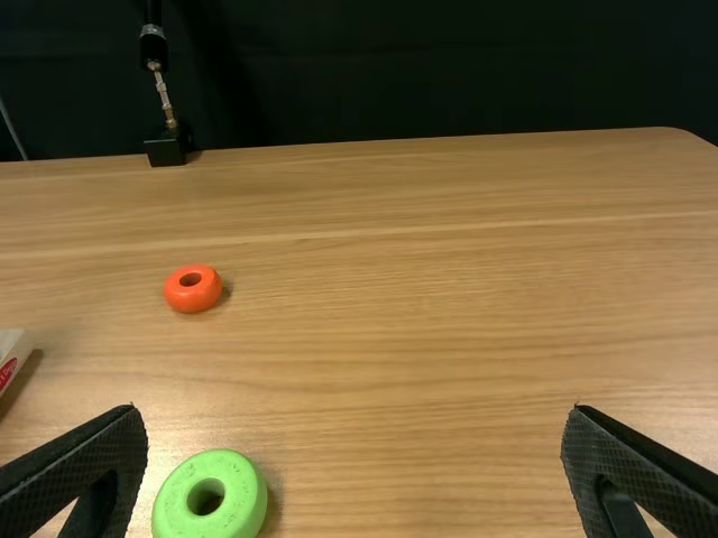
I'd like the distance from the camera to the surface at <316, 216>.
0.443 metres.
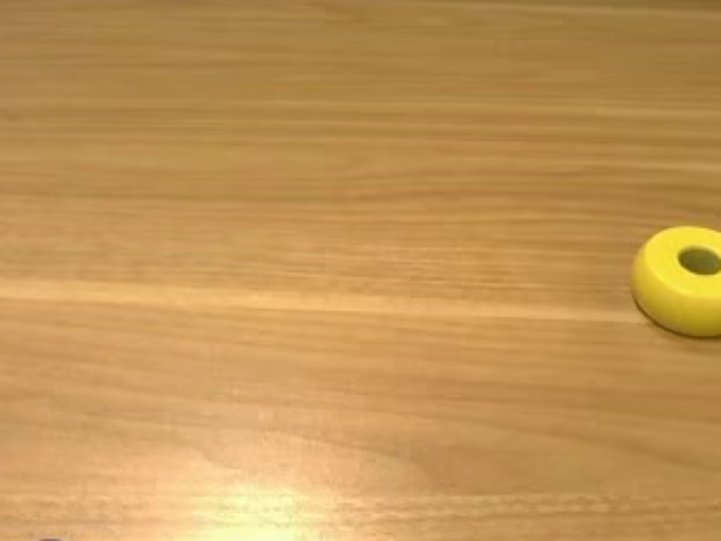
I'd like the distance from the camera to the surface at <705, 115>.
0.415 metres.
